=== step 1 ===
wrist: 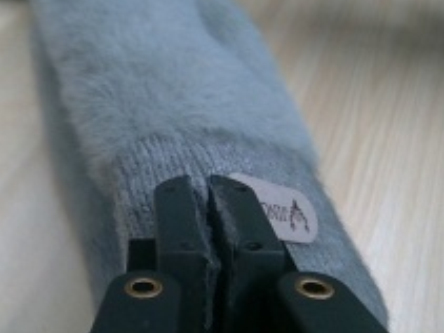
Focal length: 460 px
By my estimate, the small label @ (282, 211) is 14.1cm from the camera.
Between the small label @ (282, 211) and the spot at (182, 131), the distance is 4.6cm.
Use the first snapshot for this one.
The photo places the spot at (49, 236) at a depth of 20.1cm.
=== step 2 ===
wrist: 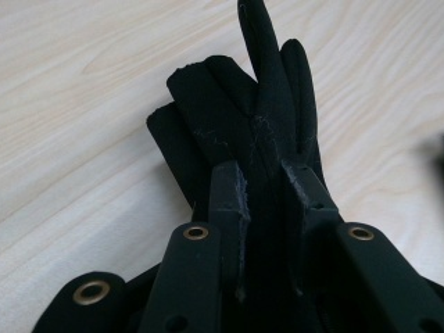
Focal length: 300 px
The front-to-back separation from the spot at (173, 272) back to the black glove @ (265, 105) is 5.1cm.
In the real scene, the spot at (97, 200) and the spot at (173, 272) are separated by 9.8cm, point to point.
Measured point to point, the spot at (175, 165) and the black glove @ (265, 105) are 4.4cm apart.
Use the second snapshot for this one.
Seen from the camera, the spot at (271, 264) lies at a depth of 8.8cm.
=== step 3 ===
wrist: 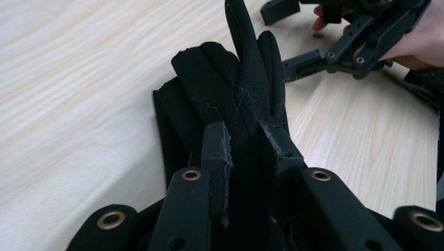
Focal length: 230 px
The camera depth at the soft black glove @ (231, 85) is 11.5cm.
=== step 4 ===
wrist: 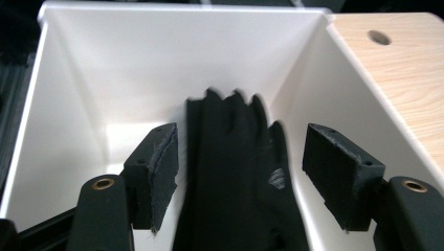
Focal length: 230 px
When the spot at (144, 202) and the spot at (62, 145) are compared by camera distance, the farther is the spot at (62, 145).
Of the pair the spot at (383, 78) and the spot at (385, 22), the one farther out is the spot at (385, 22).
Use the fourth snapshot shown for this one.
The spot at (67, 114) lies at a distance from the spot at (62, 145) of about 2.5cm.
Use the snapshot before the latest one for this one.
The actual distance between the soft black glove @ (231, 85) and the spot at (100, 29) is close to 14.7cm.
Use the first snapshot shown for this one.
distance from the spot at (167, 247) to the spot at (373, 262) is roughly 18.0cm
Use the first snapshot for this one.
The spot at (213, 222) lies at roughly 9.8cm from the camera.
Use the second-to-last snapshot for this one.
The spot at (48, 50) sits 17.0cm from the camera.
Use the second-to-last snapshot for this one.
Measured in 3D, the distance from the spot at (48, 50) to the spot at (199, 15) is 13.9cm.
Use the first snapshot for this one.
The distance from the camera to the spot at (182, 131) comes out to 16.1cm.
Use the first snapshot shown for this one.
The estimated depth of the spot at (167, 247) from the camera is 8.0cm.
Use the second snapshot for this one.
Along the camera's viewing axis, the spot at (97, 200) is 14.4cm out.
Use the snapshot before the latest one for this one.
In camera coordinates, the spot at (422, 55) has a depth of 21.8cm.
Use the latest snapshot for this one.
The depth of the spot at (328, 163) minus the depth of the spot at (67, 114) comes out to -7.9cm.
